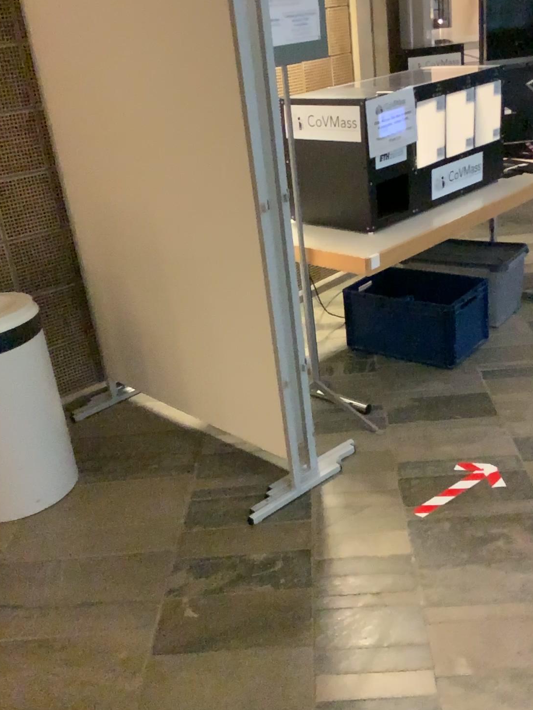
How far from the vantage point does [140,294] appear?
10.1ft

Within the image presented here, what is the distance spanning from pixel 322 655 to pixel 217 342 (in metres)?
1.16

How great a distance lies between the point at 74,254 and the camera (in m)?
3.45

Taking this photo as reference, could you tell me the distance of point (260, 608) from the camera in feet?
7.40

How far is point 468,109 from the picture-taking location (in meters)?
3.41

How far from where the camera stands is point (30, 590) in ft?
8.09

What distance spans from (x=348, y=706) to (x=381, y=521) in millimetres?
763

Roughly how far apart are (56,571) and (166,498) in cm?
48

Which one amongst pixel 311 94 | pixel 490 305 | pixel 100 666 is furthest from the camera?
pixel 490 305

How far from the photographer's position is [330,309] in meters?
3.80

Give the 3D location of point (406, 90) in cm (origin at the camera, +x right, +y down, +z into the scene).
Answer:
(58, -109, 314)

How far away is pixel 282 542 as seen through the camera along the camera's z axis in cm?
253

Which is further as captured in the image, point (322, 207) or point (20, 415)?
point (322, 207)

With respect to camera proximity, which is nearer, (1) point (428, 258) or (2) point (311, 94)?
(2) point (311, 94)

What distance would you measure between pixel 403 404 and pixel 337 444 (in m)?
0.44

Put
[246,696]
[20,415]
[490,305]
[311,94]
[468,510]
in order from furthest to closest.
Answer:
1. [490,305]
2. [311,94]
3. [20,415]
4. [468,510]
5. [246,696]

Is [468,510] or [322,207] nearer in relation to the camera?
[468,510]

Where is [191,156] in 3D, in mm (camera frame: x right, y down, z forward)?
(-242, -641, 2485)

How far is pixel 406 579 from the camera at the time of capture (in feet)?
7.49

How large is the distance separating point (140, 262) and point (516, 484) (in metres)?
1.60

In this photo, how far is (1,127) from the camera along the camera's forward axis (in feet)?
10.2

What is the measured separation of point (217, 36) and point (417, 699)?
185 cm

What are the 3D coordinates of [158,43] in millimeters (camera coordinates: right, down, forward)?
(-335, -970, 2391)
